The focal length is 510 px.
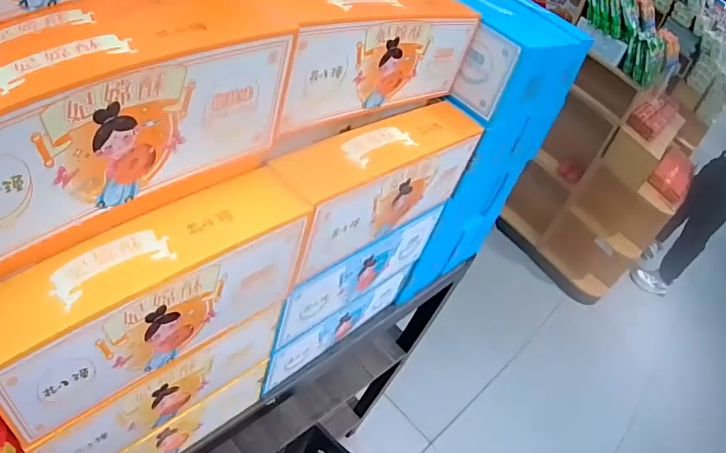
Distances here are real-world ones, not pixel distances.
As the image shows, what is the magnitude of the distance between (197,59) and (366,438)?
4.830 ft

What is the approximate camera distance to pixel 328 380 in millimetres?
960

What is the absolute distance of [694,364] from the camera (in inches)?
91.89

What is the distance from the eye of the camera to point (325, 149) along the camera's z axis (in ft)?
1.510

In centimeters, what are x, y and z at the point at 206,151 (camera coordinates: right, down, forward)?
(-11.3, -5.8, 36.5)

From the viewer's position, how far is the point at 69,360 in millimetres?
285

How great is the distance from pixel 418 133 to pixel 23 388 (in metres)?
0.432

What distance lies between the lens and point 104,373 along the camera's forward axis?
321 millimetres

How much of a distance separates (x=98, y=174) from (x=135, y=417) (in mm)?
231

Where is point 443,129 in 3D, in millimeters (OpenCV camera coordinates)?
(89, -107, 548)

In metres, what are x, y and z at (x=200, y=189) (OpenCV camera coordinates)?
(-0.124, -0.031, 0.380)

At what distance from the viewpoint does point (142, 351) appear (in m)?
0.343

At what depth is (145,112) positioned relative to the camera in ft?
0.963

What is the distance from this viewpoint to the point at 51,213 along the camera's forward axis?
281 mm

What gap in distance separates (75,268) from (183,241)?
3.09 inches

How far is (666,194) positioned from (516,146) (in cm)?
164.1

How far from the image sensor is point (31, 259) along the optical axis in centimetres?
29.2
